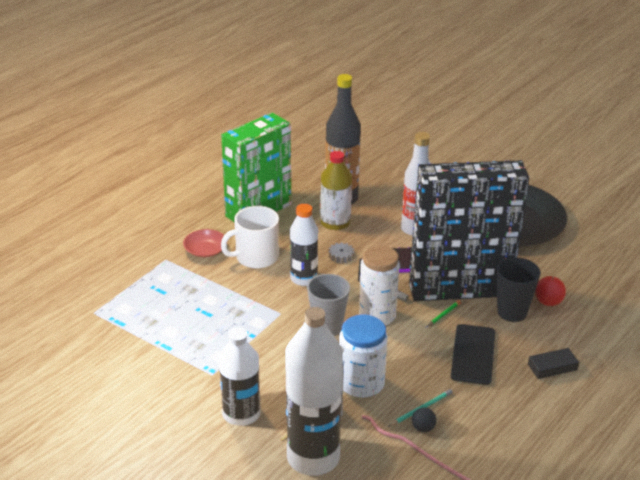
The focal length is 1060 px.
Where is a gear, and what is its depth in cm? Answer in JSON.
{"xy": [341, 253], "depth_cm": 219.6}
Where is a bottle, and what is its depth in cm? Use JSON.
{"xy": [345, 132], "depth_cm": 225.2}
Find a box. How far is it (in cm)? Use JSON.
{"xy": [465, 227], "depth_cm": 199.9}
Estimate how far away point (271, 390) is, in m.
1.892
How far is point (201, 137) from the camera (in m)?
2.595
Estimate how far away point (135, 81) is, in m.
2.824
